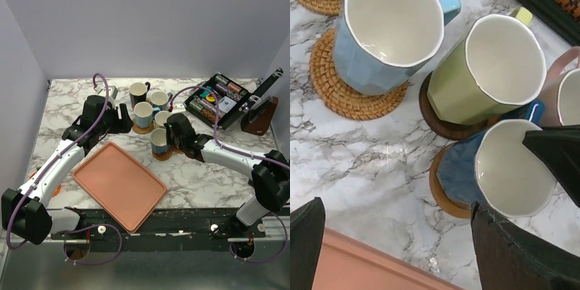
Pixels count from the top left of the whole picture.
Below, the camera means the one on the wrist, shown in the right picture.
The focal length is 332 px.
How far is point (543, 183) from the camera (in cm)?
29.3
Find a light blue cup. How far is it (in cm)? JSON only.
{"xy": [388, 20], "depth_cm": 28.1}
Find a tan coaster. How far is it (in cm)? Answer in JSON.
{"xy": [441, 193], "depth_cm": 37.7}
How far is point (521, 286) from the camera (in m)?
0.085
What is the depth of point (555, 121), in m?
0.303
